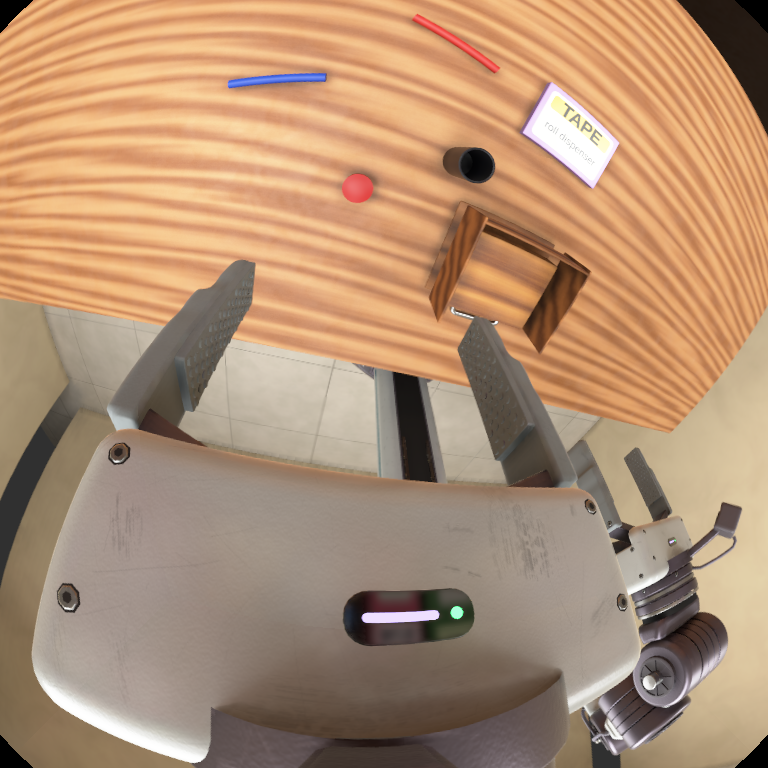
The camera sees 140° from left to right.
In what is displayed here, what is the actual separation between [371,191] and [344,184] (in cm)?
4.0

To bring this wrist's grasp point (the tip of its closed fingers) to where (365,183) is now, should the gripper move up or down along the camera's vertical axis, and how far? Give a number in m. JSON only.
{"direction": "up", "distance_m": 0.243}

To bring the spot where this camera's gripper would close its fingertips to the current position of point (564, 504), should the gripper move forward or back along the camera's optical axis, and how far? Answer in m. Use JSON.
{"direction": "back", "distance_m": 0.085}

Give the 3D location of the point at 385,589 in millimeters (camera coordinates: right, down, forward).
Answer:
(0, 28, 37)

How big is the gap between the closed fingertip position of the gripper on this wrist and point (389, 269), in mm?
383

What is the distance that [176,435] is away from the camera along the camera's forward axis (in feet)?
0.192

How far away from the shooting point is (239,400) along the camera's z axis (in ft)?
5.858

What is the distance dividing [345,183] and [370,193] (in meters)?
0.038

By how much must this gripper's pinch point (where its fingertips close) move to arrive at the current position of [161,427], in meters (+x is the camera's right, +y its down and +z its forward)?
(-0.041, 0.045, -0.083)

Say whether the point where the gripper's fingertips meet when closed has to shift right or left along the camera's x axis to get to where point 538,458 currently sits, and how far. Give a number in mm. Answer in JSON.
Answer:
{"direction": "right", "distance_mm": 59}

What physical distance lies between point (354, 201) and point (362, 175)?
0.133 ft

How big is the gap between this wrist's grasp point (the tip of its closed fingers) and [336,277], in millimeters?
389

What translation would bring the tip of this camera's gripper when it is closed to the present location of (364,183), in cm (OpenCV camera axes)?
(-1.8, -24.3, 23.2)

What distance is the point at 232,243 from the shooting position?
0.437 m

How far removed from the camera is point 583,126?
0.978ft

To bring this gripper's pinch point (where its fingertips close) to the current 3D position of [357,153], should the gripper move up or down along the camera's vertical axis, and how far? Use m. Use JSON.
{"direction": "up", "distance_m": 0.292}

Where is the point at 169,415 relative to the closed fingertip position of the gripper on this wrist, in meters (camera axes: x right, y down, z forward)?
(-0.051, 0.044, -0.069)

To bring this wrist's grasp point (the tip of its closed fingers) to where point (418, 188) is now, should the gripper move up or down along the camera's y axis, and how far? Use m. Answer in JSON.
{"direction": "up", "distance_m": 0.255}

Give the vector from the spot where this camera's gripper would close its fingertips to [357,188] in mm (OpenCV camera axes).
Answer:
(-28, -236, 236)

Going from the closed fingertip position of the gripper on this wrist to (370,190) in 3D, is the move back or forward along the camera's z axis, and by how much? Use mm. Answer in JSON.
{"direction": "forward", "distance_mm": 241}
